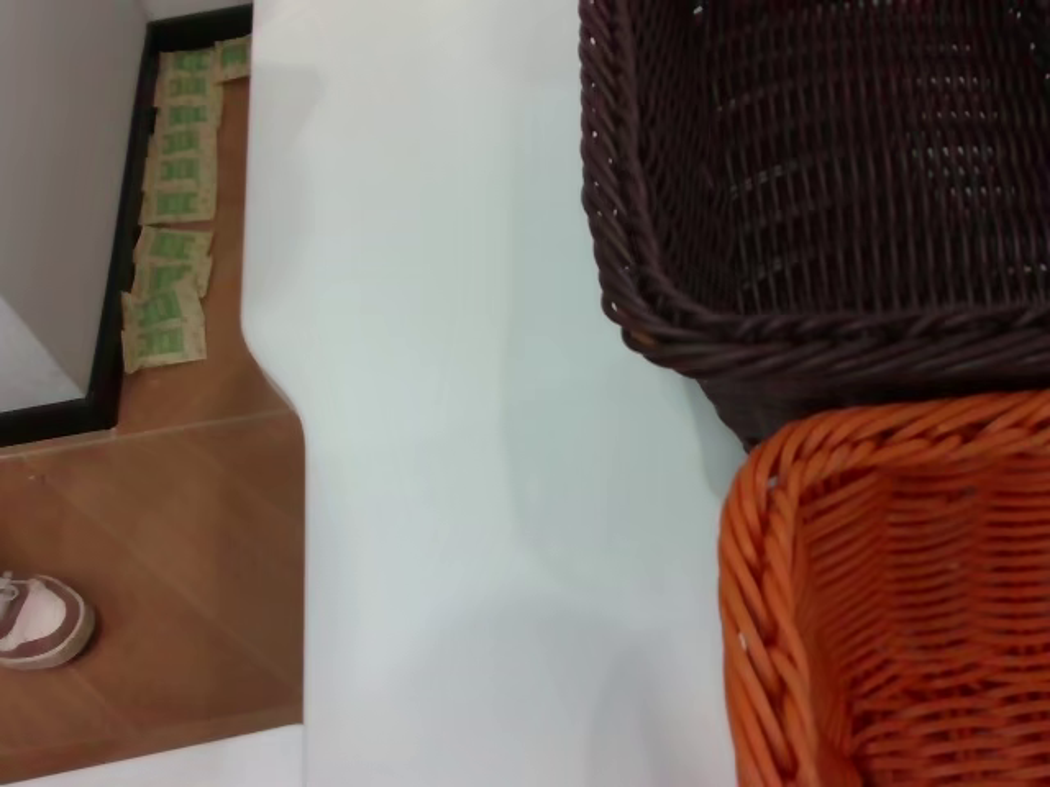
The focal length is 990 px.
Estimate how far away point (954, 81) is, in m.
0.394
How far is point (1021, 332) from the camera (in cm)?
21.9
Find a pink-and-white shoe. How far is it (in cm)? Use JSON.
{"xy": [38, 622], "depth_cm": 113.8}
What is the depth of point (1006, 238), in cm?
34.9
